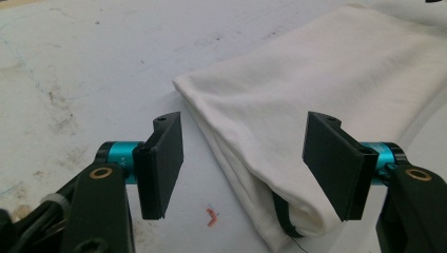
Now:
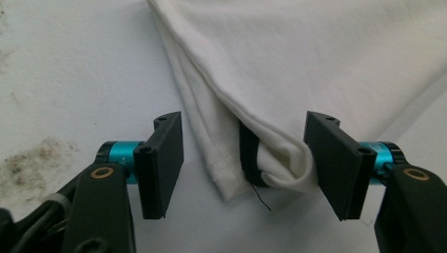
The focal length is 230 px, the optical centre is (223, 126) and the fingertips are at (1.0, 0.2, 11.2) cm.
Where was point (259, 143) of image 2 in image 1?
[288, 206]
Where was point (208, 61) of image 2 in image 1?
[239, 143]
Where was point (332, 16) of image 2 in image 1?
[323, 96]
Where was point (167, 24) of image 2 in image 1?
[196, 109]
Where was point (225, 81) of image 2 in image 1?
[254, 156]
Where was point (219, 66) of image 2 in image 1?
[247, 145]
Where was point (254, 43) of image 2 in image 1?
[270, 123]
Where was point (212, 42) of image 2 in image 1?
[238, 124]
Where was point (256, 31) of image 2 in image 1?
[268, 111]
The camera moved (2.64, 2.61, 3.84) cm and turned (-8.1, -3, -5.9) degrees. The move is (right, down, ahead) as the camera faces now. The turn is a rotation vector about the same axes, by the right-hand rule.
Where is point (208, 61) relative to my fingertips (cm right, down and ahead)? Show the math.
Same point in image 1: (239, 143)
Lens distortion: small
Corrected for the turn = (239, 143) rotated by (8.1, 3, 5.9) degrees = (251, 113)
Parallax in y = 113 - 61 = 52 px
Pixels from centre = 113 - 126 = -13 px
Depth = (focal length × move down - pixels from centre × move ahead) / parallax = (230 × 2.61 - (-13) × 3.84) / 52 = (600.3 - (-49.92)) / 52 = 650.22 / 52 = 12.5 cm
Right of the camera = (x - centre x) × depth / focal length = (208 - 223) × 12.5 / 230 = -0.8 cm
Down from the camera = (y - centre y) × depth / focal length = (61 - 126) × 12.5 / 230 = -3.5 cm
Offset = (right, down, depth) - fingertips = (-0.8, -3.5, 12.5) - (1.0, 0.2, 11.2) = (-1.8, -3.7, 1.3) cm
Would the fingertips close on that exact spot? no
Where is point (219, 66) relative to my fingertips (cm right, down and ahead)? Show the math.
Same point in image 1: (247, 145)
Lens distortion: small
Corrected for the turn = (247, 145) rotated by (8.1, 3, 5.9) degrees = (259, 115)
Parallax in y = 115 - 66 = 49 px
Pixels from centre = 115 - 126 = -11 px
Depth = (focal length × move down - pixels from centre × move ahead) / parallax = (230 × 2.61 - (-11) × 3.84) / 49 = (600.3 - (-42.24)) / 49 = 642.54 / 49 = 13.1 cm
Right of the camera = (x - centre x) × depth / focal length = (219 - 223) × 13.1 / 230 = -0.2 cm
Down from the camera = (y - centre y) × depth / focal length = (66 - 126) × 13.1 / 230 = -3.4 cm
Offset = (right, down, depth) - fingertips = (-0.2, -3.4, 13.1) - (1.0, 0.2, 11.2) = (-1.2, -3.6, 1.9) cm
Would the fingertips close on that exact spot? no
